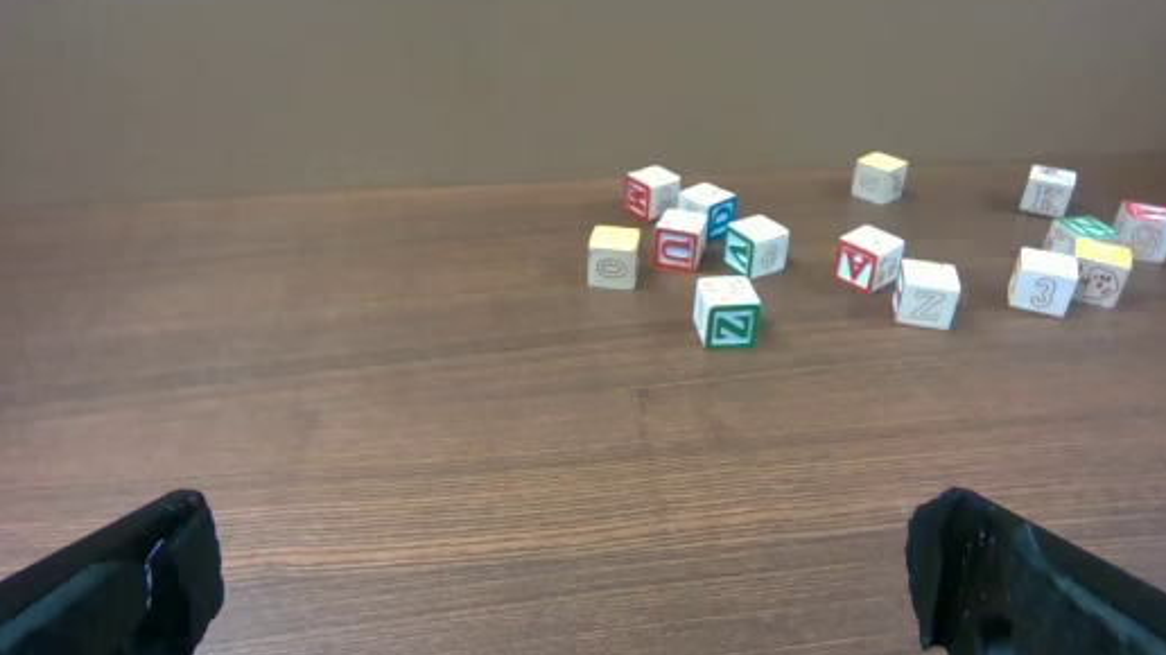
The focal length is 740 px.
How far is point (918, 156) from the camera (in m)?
0.663
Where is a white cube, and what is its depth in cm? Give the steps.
Position in the image: (753, 254)
Edges: (728, 241), (788, 252)
Span in pixels = √((788 − 728)² + (252 − 241)²) = 61 px
Actual span ≈ 4.1 cm
Distance = focal length × actual span / span in pixels = 740 × 4.1 / 61 = 49.7 cm
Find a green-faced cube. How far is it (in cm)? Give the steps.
Position in the image: (728, 303)
Edges: (727, 276), (727, 346)
Span in pixels = 346 − 276 = 70 px
Actual span ≈ 4.0 cm
Distance = focal length × actual span / span in pixels = 740 × 4.0 / 70 = 42.3 cm
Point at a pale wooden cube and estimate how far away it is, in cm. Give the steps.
Position in the image: (1045, 269)
Edges: (1037, 310), (1050, 253)
Span in pixels = √((1050 − 1037)² + (310 − 253)²) = 58 px
Actual span ≈ 3.6 cm
Distance = focal length × actual span / span in pixels = 740 × 3.6 / 58 = 45.9 cm
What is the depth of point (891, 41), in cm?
60.5
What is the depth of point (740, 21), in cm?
58.5
